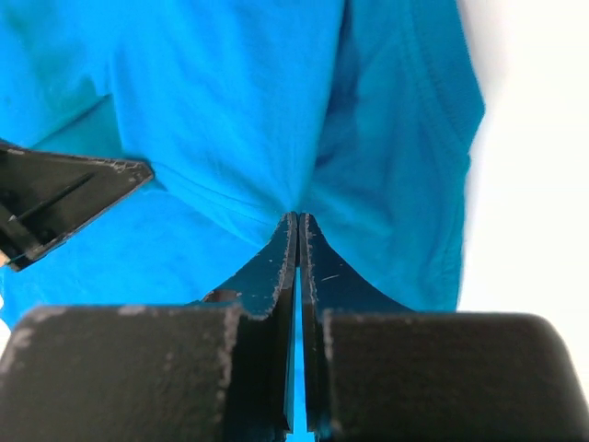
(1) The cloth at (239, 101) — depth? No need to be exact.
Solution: 218 mm.
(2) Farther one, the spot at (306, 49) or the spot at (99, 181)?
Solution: The spot at (99, 181).
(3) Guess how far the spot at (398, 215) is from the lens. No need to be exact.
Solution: 190 mm.
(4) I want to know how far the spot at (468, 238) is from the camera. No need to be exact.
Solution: 182 mm.
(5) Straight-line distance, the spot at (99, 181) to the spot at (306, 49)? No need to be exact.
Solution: 166 mm.
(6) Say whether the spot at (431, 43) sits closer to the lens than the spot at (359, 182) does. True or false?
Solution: True.
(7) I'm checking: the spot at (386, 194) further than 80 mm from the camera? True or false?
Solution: True.
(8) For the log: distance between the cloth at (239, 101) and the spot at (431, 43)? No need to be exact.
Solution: 111 mm.
